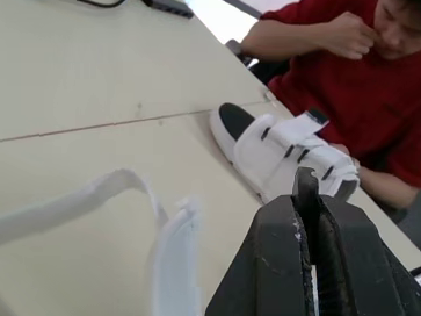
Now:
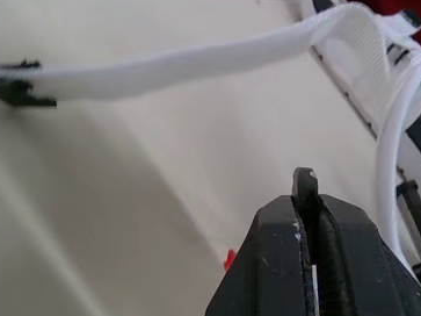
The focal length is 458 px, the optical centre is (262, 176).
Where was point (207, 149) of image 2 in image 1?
[66, 291]
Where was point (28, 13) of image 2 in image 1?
out of view
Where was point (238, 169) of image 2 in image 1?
[102, 304]
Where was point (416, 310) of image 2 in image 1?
on the gripper
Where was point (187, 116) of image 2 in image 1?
[48, 262]
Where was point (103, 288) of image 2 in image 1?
out of view
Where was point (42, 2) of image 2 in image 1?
out of view
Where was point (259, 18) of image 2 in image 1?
[159, 139]
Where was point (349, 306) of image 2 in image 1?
on the gripper
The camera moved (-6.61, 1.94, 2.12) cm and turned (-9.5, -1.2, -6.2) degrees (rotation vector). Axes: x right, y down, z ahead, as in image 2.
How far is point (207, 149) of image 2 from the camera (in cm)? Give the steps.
In image 1: (66, 291)
Lens distortion: small
Without the rotation = (66, 291) rotated by (9.5, 1.2, 6.2) degrees = (75, 192)
Parallax in x = 75 - 207 = -132 px
Pixels from centre = 75 - 262 = -187 px
Depth = (focal length * move right - pixels from centre * move ahead) / parallax = (458 * (-6.61) - (-187) * 2.12) / (-132) = (-3027.38 - (-396.44)) / (-132) = -2630.94 / (-132) = 19.9 cm
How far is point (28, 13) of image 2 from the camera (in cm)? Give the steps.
In image 1: out of view, so can't triangulate
Depth: about 15.9 cm
